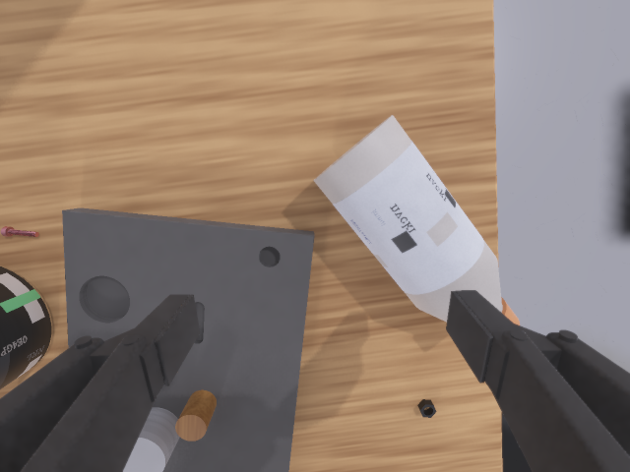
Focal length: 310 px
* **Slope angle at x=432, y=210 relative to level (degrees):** 19
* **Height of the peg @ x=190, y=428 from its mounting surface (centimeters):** 2
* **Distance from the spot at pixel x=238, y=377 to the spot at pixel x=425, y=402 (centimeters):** 12
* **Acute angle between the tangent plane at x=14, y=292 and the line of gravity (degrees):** 0
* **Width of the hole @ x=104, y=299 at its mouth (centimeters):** 3
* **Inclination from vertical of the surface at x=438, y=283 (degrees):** 66
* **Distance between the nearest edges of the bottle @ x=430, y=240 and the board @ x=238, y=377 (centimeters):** 2
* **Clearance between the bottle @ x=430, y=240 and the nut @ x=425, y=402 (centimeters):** 6
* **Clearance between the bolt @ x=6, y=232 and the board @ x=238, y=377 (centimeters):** 2
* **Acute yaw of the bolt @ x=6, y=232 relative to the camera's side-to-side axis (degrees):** 6
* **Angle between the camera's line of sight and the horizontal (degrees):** 79
